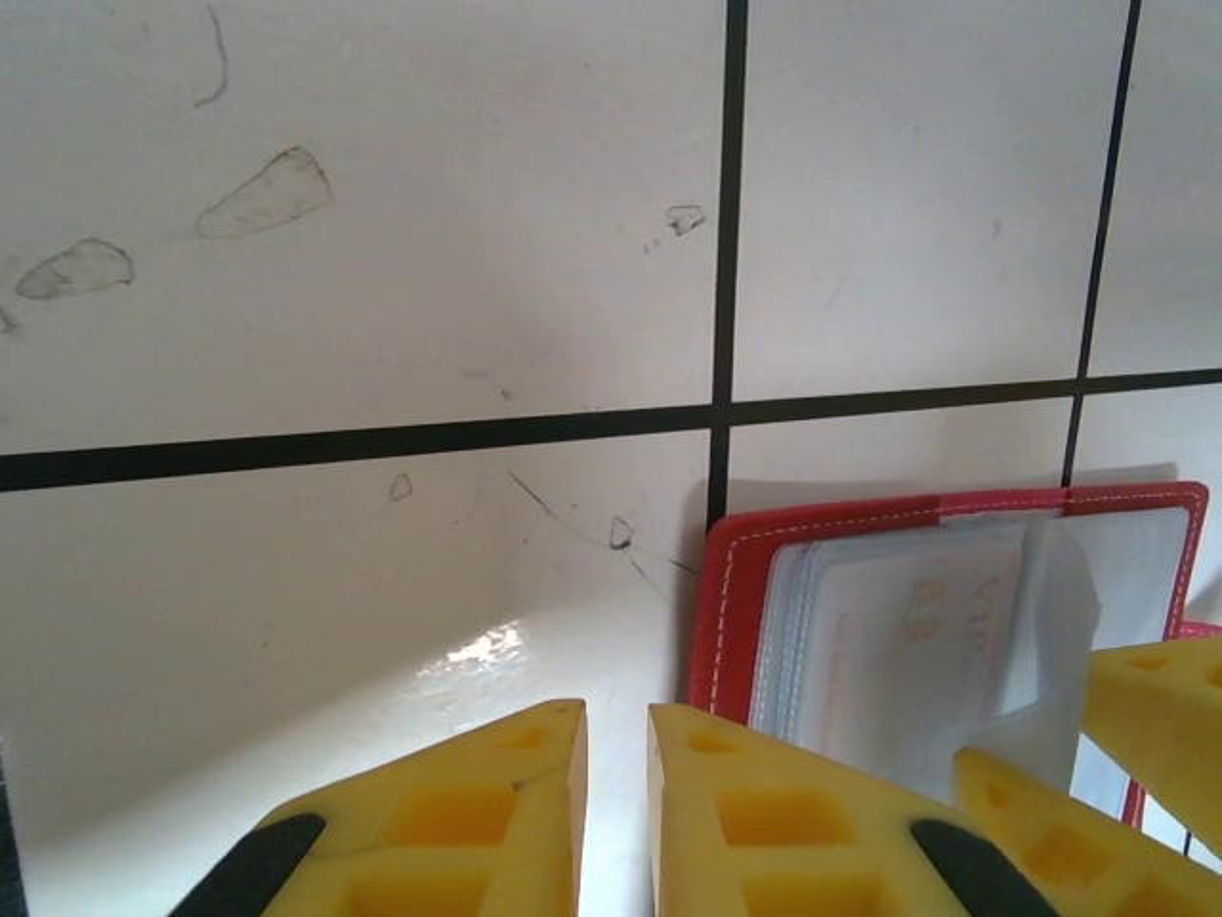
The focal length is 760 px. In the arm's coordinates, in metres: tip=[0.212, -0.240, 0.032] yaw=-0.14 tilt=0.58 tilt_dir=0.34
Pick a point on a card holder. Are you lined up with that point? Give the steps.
Card holder: at (884, 635)
Going straight down, the gripper lands at: (535, 660)
Offset right in the picture ~ 0.063 m
Offset up in the picture ~ -0.005 m, ignoring height (the point only appears above the landing spot because of the viewpoint)
Picture right, in the arm's axes = (cos(yaw), sin(yaw)) = (cos(-0.14), sin(-0.14)) = (0.990, -0.140)
Picture up, in the arm's axes = (-sin(yaw), cos(yaw)) = (0.140, 0.990)
Move = offset right * picture right + offset up * picture up = 0.063 * (0.990, -0.140) + (-0.005) * (0.140, 0.990) = (0.062, -0.014) m
New position = tip + move = (0.212, -0.240) + (0.062, -0.014) = (0.274, -0.254) m
Length of the move = sqrt(0.062**2 + (-0.014)**2) = 0.064 m
Lined up (within 0.02 m)? 0.064 >= 0.02, so no
